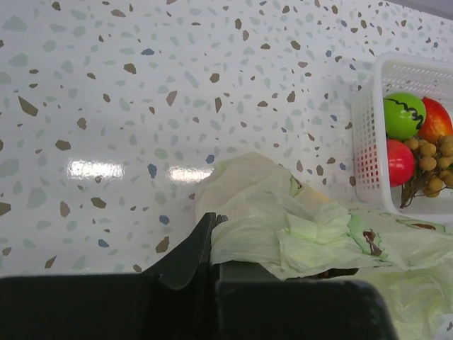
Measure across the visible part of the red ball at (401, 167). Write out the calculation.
Real size ≈ 6.8 cm
Opposite edges: (400, 141), (402, 183)
Apparent size = √((402 - 400)² + (183 - 141)²) = 42 px
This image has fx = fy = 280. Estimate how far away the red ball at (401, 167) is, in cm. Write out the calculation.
Distance = focal length × real size / apparent size = 280 × 6.8 / 42 = 45.3 cm
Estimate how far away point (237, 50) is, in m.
0.468
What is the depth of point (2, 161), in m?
0.350
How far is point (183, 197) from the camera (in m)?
0.412
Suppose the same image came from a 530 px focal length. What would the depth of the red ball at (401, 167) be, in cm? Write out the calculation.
Distance = focal length × real size / apparent size = 530 × 6.8 / 42 = 85.8 cm
